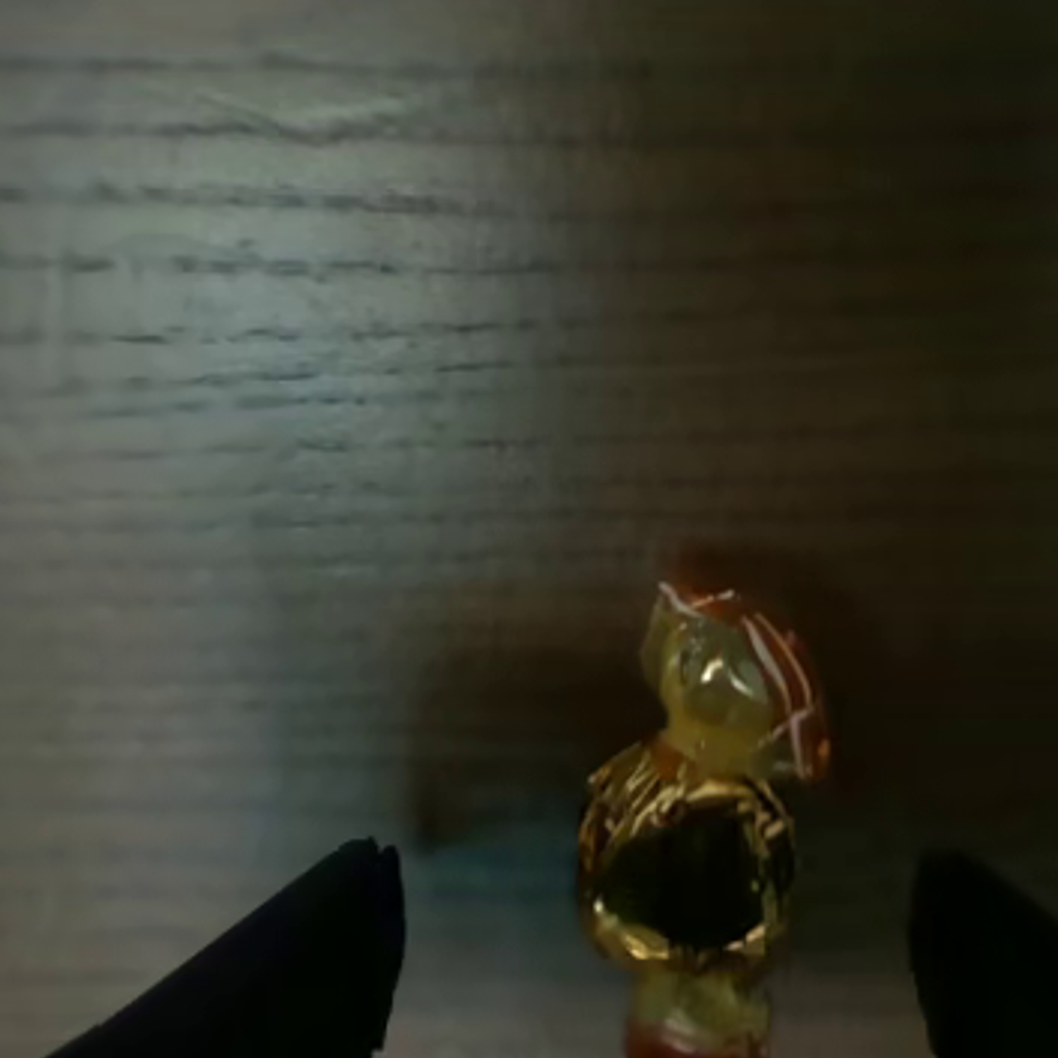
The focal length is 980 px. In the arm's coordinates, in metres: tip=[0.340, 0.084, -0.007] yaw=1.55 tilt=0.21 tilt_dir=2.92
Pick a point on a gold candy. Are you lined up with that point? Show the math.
Gold candy: at (690, 855)
Spot straight below the gripper: (672, 850)
Gap right in the image ≈ 0.001 m
Gap up in the image ≈ 0.007 m
Image right, in the arm's axes = (cos(yaw), sin(yaw)) = (cos(1.55), sin(1.55)) = (0.021, 1.000)
Image up, in the arm's axes = (-sin(yaw), cos(yaw)) = (-1.000, 0.021)
Move = gap right · image right + gap up · image up = 0.001 · (0.021, 1.000) + 0.007 · (-1.000, 0.021) = (-0.007, 0.001) m
New position = tip + move = (0.340, 0.084) + (-0.007, 0.001) = (0.333, 0.085) m
Length of the move = √((-0.007)² + 0.001²) = 0.007 m
Lined up (within 0.02 m)? 0.007 < 0.02, so yes
